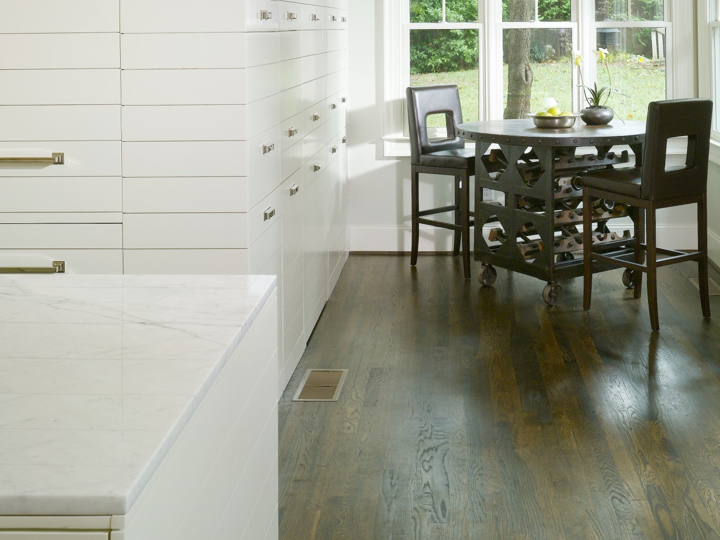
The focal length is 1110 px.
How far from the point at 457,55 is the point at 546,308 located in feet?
7.14

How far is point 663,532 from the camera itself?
3.14 meters

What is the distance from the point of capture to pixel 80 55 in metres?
3.56

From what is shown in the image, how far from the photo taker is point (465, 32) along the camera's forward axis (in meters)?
7.19

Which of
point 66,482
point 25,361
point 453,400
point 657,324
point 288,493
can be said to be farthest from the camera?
point 657,324

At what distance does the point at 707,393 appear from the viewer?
4.38 m

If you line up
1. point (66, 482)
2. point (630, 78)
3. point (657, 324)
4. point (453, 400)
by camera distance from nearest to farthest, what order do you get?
point (66, 482) → point (453, 400) → point (657, 324) → point (630, 78)

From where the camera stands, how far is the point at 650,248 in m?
5.30

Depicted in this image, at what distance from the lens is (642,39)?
714 centimetres

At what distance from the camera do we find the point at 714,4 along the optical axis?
668 centimetres

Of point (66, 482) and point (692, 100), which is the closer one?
point (66, 482)

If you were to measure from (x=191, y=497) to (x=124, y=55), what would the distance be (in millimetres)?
2303

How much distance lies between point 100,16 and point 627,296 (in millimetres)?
3543

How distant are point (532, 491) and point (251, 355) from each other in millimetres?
1628

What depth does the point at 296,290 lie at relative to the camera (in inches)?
185

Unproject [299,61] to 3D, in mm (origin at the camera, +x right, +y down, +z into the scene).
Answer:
(-261, -905, 4762)

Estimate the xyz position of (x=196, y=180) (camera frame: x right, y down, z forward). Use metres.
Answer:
(-0.54, -0.30, 3.62)

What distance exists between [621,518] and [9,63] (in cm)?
237

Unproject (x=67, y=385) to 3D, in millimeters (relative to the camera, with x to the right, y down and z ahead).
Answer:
(-421, 166, 1592)

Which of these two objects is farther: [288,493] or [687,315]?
[687,315]

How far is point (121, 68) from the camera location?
3.56 meters

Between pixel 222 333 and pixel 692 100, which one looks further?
pixel 692 100

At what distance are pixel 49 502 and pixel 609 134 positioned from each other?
4.82 m
